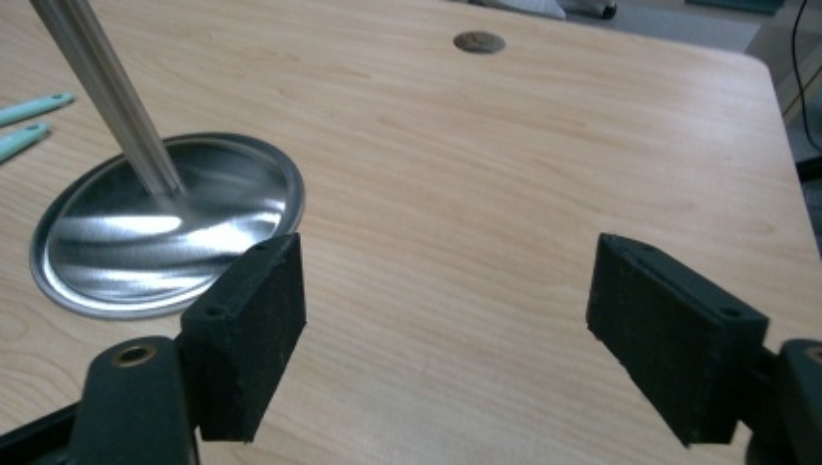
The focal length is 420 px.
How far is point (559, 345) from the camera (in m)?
0.192
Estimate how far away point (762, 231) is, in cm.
24.0
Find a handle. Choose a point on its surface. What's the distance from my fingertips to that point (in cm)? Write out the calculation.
Where the fingertips would meet: at (443, 257), depth ~ 11.2 cm
Handle: at (92, 53), depth ~ 17.5 cm
Ahead = object depth - fingertip depth = 17.5 - 11.2 = 6.3 cm
Right of the fingertips ~ -14.2 cm
Down from the fingertips ~ -8.2 cm
Straight-line distance = sqrt(ahead**2 + right**2 + down**2) = sqrt(6.3**2 + (-14.2)**2 + (-8.2)**2) = 17.6 cm
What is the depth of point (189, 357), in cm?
6.6
